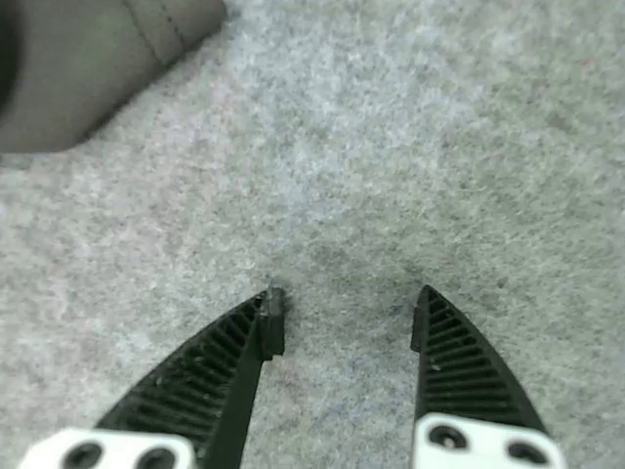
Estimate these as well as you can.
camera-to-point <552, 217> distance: 11.6 cm.
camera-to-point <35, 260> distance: 11.8 cm.
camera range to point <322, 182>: 11.3 cm.
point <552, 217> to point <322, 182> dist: 6.1 cm.
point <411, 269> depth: 12.0 cm.
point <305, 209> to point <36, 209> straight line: 6.9 cm.
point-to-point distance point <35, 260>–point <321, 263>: 7.6 cm.
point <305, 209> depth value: 11.5 cm.
